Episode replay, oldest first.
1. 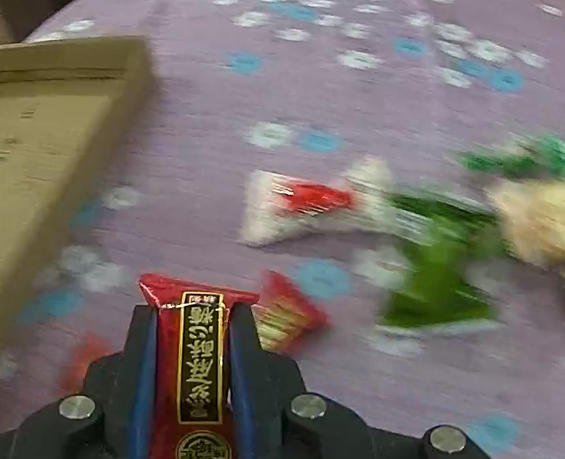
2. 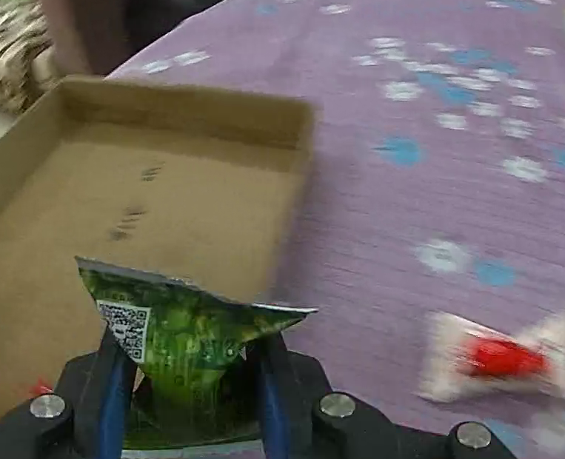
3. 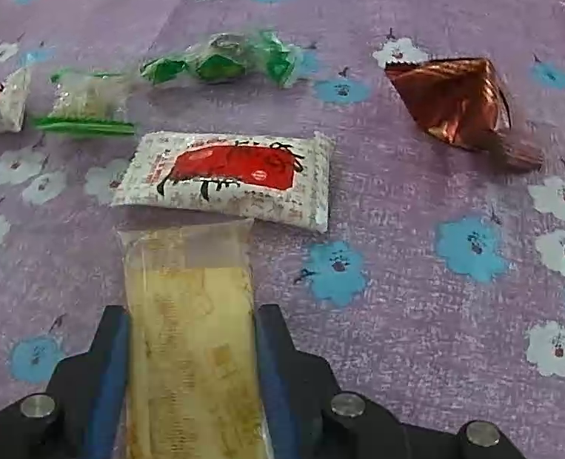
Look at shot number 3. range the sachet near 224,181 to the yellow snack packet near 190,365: 6.2 cm
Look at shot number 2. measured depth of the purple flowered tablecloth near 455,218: 25.0 cm
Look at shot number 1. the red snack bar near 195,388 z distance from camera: 10.0 cm
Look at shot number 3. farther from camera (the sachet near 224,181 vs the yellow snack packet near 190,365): the sachet
